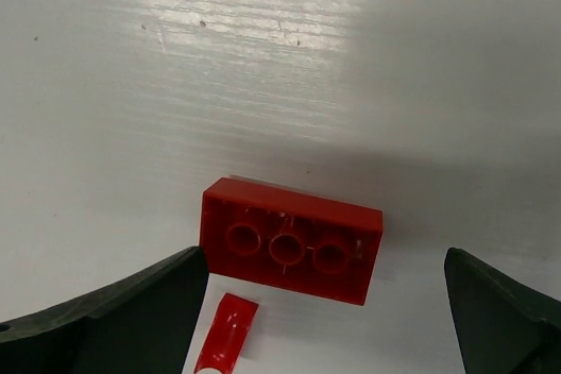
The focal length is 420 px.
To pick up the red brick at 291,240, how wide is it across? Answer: Somewhere near 3.5 cm.
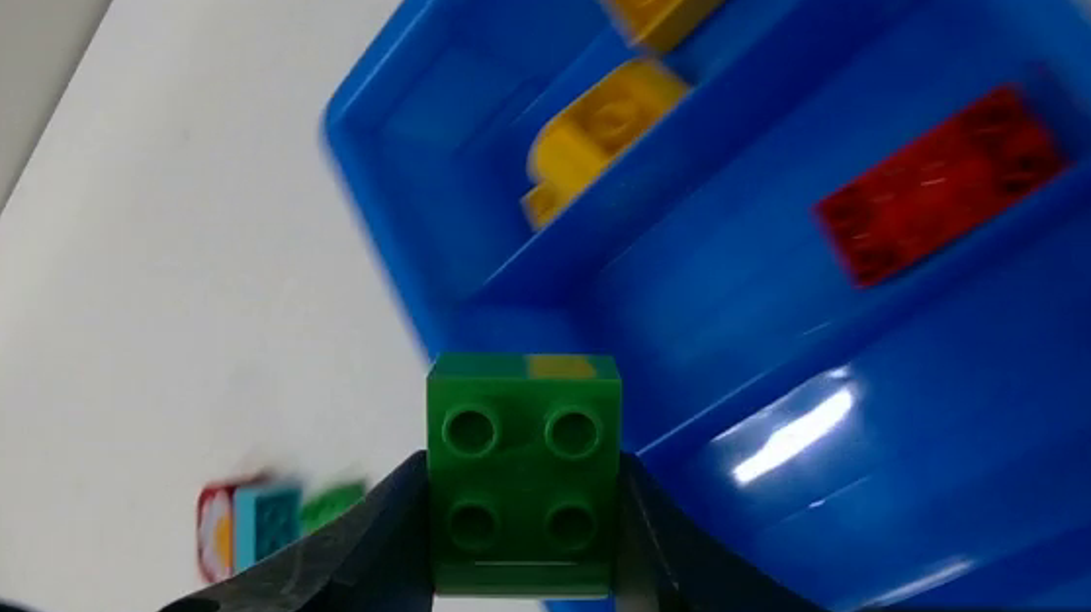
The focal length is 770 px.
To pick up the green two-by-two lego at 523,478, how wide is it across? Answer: Somewhere near 3.1 cm.
